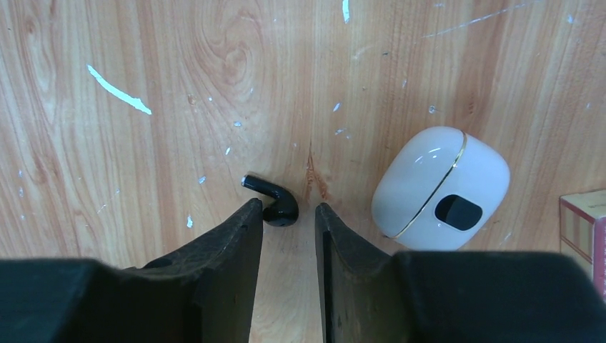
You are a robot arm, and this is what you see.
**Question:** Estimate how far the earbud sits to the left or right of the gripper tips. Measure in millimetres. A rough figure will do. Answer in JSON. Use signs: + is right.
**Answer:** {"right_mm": -3}

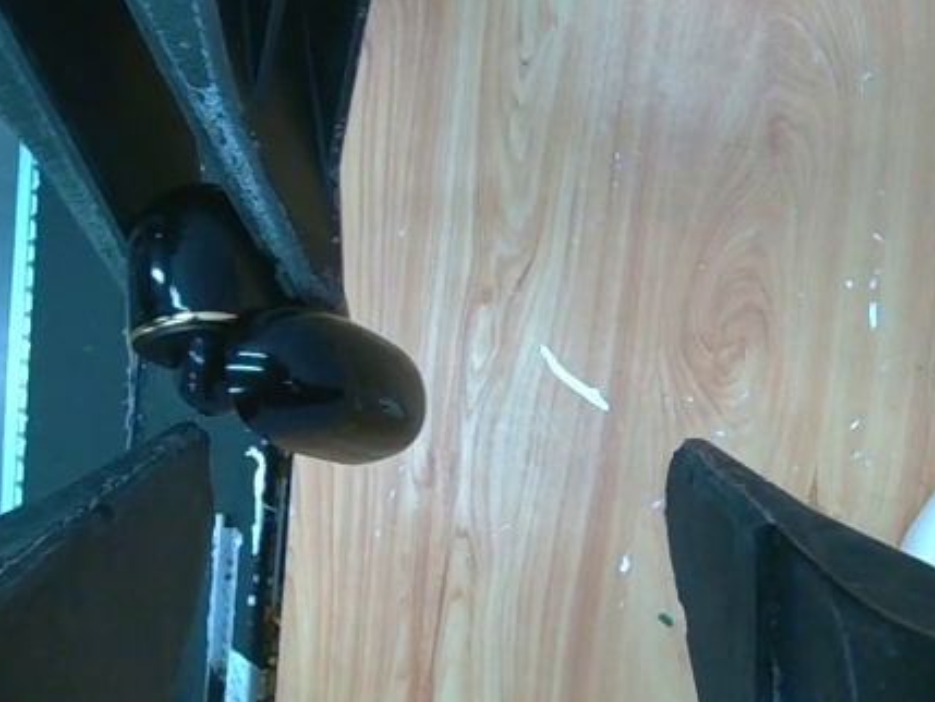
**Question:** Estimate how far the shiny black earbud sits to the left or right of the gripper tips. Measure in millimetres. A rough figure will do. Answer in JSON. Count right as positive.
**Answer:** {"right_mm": -25}

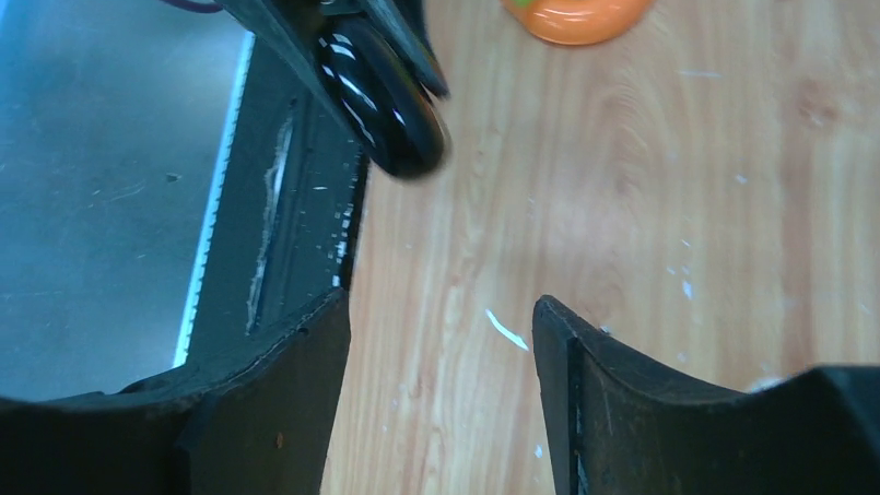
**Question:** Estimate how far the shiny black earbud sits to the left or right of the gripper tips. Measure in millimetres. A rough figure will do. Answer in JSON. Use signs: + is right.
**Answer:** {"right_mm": -17}

